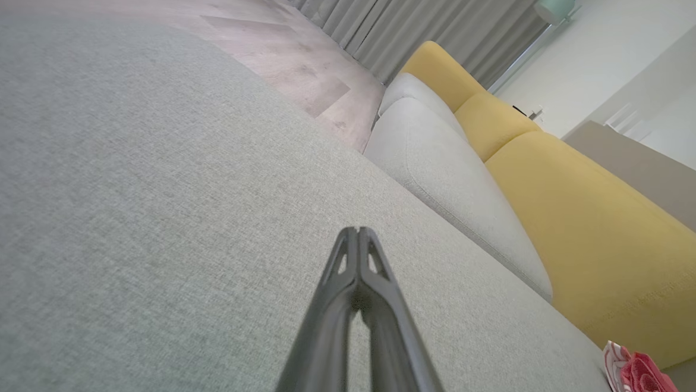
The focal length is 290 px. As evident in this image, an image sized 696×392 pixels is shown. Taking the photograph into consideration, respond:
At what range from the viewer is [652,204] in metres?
0.783

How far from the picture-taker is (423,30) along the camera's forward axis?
3203mm

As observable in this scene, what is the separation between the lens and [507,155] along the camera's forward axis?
1480 mm

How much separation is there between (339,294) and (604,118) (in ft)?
7.098

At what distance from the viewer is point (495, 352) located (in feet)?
0.820

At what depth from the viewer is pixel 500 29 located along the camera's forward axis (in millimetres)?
3079

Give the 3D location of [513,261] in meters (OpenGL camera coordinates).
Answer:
(0.397, -0.157, -0.674)

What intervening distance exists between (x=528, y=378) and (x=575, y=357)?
0.189 metres

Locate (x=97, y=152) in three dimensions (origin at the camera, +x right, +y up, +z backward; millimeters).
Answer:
(-139, 24, -161)

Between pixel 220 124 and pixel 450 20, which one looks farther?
pixel 450 20

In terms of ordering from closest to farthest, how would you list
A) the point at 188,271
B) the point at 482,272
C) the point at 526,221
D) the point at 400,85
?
the point at 188,271, the point at 482,272, the point at 526,221, the point at 400,85

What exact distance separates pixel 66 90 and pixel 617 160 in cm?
179.9

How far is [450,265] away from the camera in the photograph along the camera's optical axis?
319mm

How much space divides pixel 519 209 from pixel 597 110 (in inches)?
40.29

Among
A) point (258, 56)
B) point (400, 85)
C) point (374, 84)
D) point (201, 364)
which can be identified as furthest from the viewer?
point (374, 84)

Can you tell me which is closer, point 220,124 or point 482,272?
point 220,124

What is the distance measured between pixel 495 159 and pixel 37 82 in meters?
1.690

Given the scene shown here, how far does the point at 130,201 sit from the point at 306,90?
1.598 meters

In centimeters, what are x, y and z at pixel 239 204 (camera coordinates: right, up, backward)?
(-7.1, -0.6, -19.4)

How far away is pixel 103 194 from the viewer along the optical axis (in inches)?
5.74

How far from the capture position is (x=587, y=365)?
0.376 m

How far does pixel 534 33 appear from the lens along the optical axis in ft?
9.986

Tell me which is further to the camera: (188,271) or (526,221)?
(526,221)
